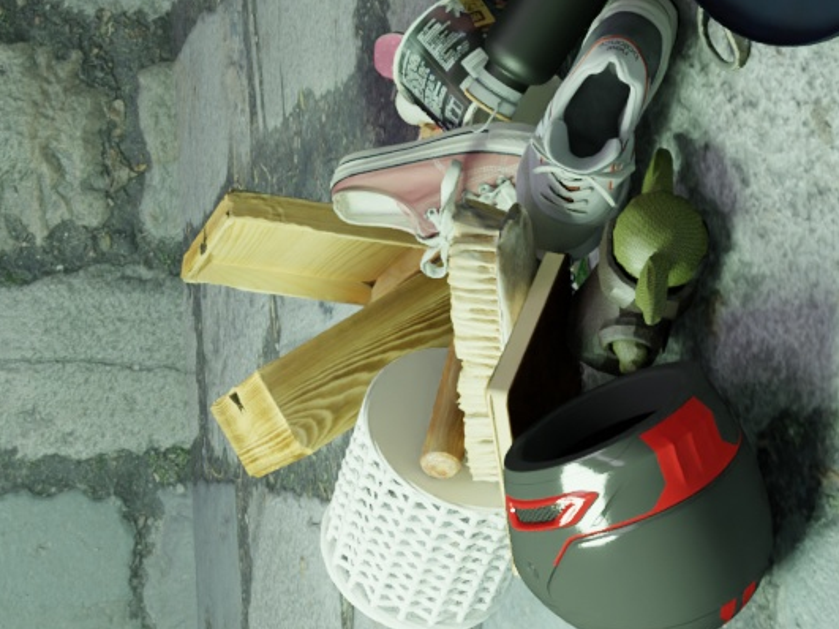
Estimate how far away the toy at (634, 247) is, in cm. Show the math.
Opposite edges: (675, 168), (579, 358)
True size ≈ 15.7 cm
Size in pixels = √((675 - 579)² + (358 - 168)²) = 213 px
Focal length ≈ 1450 px
Depth = focal length × true size / size in pixels = 1450 × 15.7 / 213 = 106.9 cm
